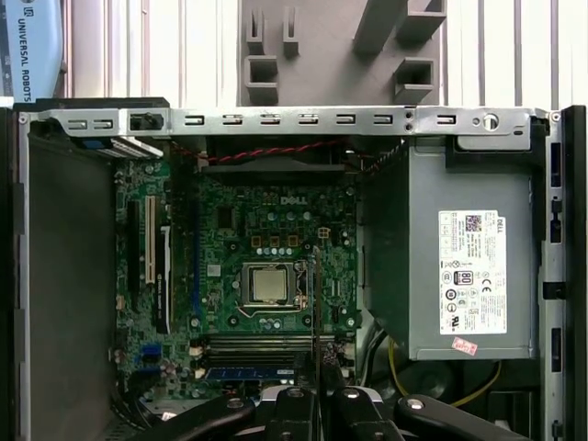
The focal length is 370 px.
**how long is the thing, the small printed label at (472, 236)
I need it in mm. Tell me briefly.**
Best guess, 77 mm.

**Judging by the image, how wide do you think the small printed label at (472, 236) is? I need it in mm. Tell me briefly.**
About 42 mm, judging by the image.

**Can you tell how far the green motherboard is from the camera? I need it in mm. Tell me briefly.**
Depth: 366 mm.

**Find the distance between the small printed label at (472, 236) and the camera. I need it in mm. Tell me briefly.**
It's 226 mm away.

